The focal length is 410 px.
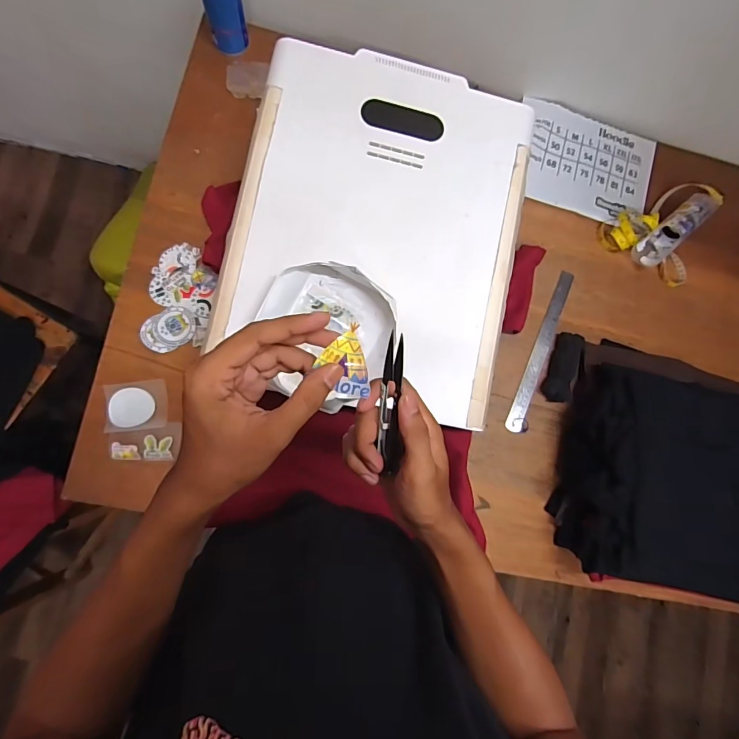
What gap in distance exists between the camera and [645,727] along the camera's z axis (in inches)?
60.24

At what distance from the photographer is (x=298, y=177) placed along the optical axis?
22.99 inches

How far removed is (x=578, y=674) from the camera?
60.04 inches

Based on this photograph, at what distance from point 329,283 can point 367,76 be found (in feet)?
1.029

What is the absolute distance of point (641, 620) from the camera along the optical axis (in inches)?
61.64

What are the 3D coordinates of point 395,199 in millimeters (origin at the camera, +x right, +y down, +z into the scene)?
(38, -247, 602)

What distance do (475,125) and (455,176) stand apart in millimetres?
85

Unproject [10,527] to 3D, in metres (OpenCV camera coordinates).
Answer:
(-0.744, 0.327, 0.859)

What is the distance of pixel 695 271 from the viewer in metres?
0.823

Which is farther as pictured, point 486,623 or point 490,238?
point 490,238

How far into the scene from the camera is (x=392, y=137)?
604 millimetres

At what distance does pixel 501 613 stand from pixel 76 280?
1.684 meters

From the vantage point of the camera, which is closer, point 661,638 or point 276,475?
point 276,475

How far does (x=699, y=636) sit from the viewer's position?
62.58 inches

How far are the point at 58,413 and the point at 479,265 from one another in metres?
1.081

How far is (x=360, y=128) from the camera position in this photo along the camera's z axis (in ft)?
1.963

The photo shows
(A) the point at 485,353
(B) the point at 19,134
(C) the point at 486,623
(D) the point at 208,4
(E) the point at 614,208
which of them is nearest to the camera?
(C) the point at 486,623

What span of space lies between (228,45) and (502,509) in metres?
0.983

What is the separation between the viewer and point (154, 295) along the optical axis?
0.708 meters

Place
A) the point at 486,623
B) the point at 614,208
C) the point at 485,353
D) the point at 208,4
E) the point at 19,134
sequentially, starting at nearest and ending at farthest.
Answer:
the point at 486,623, the point at 485,353, the point at 208,4, the point at 614,208, the point at 19,134

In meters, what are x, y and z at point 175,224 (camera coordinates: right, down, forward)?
(-0.341, -0.255, 0.727)

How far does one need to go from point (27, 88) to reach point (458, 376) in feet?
6.182

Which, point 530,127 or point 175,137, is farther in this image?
point 175,137
